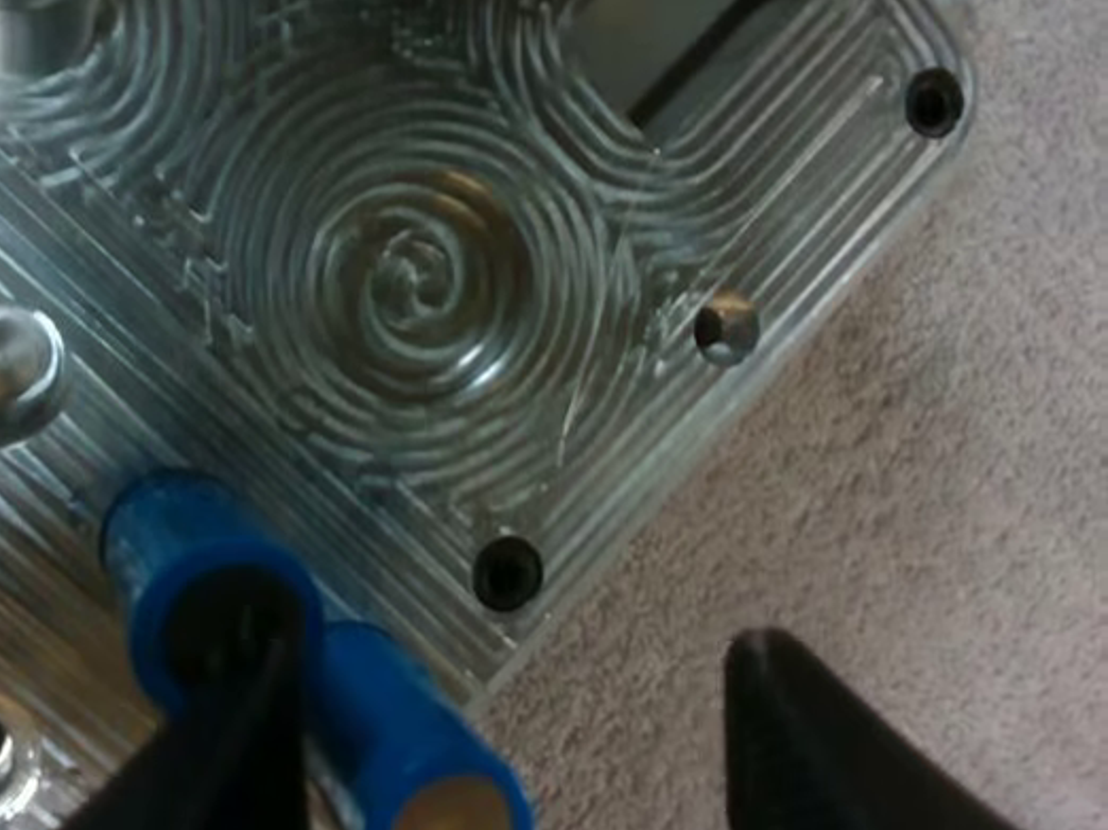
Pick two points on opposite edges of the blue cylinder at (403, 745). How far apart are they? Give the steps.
Real size ≈ 1.4 cm
Opposite edges: (340, 774), (463, 719)
Size in pixels = √((463 - 340)² + (774 - 719)²) = 135 px
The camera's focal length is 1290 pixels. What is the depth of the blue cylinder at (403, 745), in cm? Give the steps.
Distance from the camera = focal length · real size / size in pixels = 1290 · 1.4 / 135 = 13.4 cm
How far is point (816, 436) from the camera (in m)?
0.26
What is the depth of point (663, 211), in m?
0.18
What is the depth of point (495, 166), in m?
0.17
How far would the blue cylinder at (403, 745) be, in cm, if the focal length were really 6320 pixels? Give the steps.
Distance from the camera = focal length · real size / size in pixels = 6320 · 1.4 / 135 = 65.5 cm
